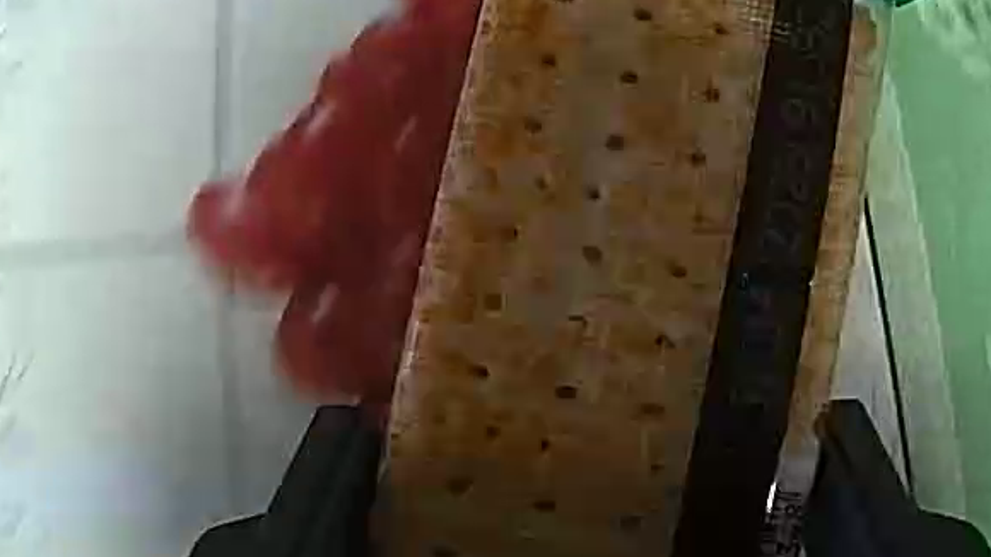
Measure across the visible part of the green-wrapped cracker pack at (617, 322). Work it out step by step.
True span ≈ 4.3 cm
Endpoints: (419, 283), (835, 365)
Span in pixels = sqrt((835 - 419)^2 + (365 - 283)^2) = 424 px
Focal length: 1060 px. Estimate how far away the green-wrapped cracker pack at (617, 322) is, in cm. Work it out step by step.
Depth = focal length * true span / span in pixels = 1060 * 4.3 / 424 = 10.8 cm
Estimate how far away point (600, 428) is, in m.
0.103
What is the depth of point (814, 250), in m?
0.106
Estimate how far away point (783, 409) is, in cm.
10.3
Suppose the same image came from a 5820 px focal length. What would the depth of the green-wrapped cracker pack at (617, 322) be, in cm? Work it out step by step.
Depth = focal length * true span / span in pixels = 5820 * 4.3 / 424 = 59.0 cm
